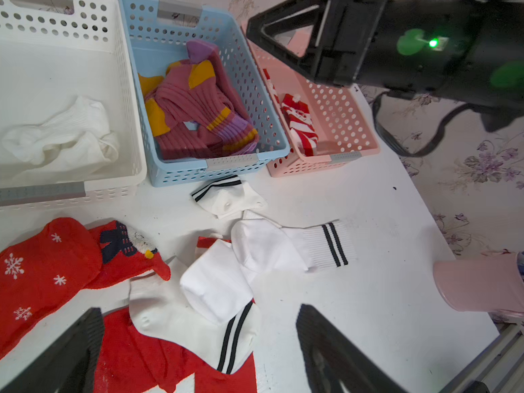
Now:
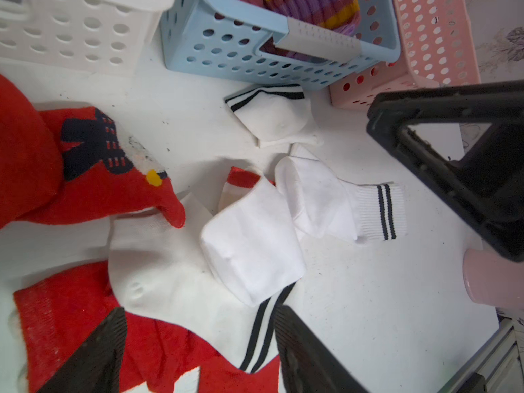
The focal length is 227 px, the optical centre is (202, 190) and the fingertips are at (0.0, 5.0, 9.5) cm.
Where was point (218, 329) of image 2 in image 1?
[200, 343]
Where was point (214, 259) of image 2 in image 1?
[189, 297]
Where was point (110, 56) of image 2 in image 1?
[121, 194]
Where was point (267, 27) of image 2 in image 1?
[195, 168]
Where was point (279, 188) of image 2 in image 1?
[233, 243]
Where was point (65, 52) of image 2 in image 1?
[99, 198]
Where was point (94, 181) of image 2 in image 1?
[118, 262]
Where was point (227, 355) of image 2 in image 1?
[209, 361]
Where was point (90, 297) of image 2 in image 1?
[120, 329]
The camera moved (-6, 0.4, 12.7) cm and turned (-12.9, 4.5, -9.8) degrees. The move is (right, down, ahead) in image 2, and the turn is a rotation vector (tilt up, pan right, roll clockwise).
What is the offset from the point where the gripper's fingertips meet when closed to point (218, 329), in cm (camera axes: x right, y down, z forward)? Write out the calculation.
In image 1: (200, 343)
Lens distortion: small
With the camera's turn undone = (200, 343) rotated by (12.9, -4.5, 9.8) degrees = (164, 275)
Disparity in x = 164 − 218 = -54 px
Pixels from centre = 164 − 202 = -38 px
Depth = (focal length × move right − pixels from centre × move ahead) ÷ disparity = (227 × (-6) − (-38) × 12.7) ÷ (-54) = (-1362 − (-482.6)) ÷ (-54) = -879.4 ÷ (-54) = 16.3 cm
Right of the camera ≈ 1.2 cm
Down from the camera ≈ 9.4 cm
From the fingertips = (right, down, depth) − fingertips = (1.2, 9.4, 16.3) − (0.0, 5.0, 9.5) = (1.2, 4.4, 6.8) cm
Between the fingers? no
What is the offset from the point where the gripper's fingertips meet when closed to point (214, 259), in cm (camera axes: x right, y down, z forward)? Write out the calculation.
In image 1: (189, 297)
Lens distortion: small
With the camera's turn undone = (189, 297) rotated by (12.9, -4.5, 9.8) degrees = (160, 236)
Disparity in x = 160 − 214 = -54 px
Pixels from centre = 160 − 202 = -42 px
Depth = (focal length × move right − pixels from centre × move ahead) ÷ disparity = (227 × (-6) − (-42) × 12.7) ÷ (-54) = (-1362 − (-533.4)) ÷ (-54) = -828.6 ÷ (-54) = 15.3 cm
Right of the camera ≈ 0.9 cm
Down from the camera ≈ 4.4 cm
From the fingertips = (right, down, depth) − fingertips = (0.9, 4.4, 15.3) − (0.0, 5.0, 9.5) = (0.9, -0.6, 5.8) cm
Between the fingers? no
